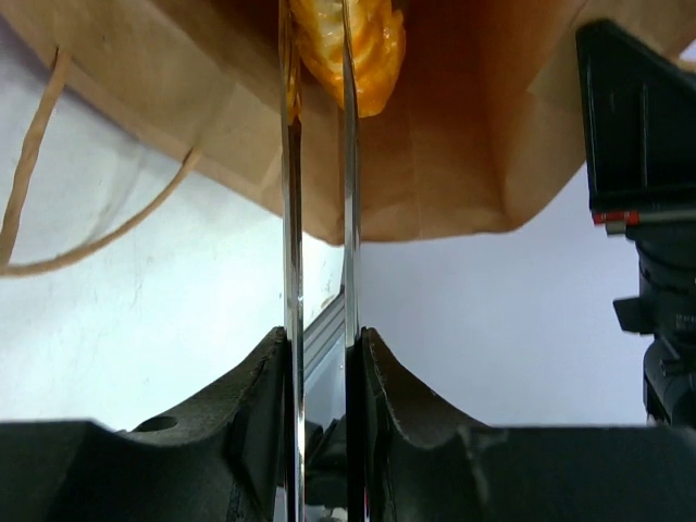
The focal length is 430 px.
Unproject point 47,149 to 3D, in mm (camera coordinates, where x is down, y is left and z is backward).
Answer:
(-49, 130, -177)

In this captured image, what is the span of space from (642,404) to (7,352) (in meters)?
0.722

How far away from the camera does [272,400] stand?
0.300 ft

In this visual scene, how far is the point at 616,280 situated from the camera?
1.855 ft

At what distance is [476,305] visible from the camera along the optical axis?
645mm

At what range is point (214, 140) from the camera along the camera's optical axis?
22.8cm

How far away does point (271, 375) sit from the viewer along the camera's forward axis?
0.322 ft

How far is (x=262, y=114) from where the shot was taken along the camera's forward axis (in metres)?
0.234

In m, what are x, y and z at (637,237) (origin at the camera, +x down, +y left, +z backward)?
(-0.014, -0.146, -0.216)

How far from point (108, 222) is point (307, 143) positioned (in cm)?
12.8

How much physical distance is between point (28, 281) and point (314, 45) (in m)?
0.166

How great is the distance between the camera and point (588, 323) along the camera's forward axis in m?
0.594

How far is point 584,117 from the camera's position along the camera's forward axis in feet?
0.675

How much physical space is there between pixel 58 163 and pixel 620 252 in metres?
0.607

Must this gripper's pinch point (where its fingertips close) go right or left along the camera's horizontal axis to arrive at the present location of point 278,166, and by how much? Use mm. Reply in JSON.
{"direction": "left", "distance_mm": 37}

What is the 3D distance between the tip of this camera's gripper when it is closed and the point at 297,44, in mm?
139

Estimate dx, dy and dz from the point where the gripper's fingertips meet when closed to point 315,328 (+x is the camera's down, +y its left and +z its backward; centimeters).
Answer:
(6.3, 4.4, -42.5)

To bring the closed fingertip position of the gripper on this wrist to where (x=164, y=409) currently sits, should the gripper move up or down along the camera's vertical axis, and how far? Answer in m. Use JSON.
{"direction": "down", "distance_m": 0.078}

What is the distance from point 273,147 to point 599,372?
1.926ft

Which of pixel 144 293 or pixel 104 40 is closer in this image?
pixel 104 40

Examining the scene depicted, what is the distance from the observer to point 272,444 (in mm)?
89

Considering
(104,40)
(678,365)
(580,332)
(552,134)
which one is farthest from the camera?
(580,332)

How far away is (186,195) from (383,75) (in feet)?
0.462

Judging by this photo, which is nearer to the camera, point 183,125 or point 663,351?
point 183,125

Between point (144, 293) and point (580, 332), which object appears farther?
point (580, 332)

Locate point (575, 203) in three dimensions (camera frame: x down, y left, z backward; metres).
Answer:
(-0.080, -0.292, -0.557)

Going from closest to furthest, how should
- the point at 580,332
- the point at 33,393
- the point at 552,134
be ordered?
the point at 33,393
the point at 552,134
the point at 580,332
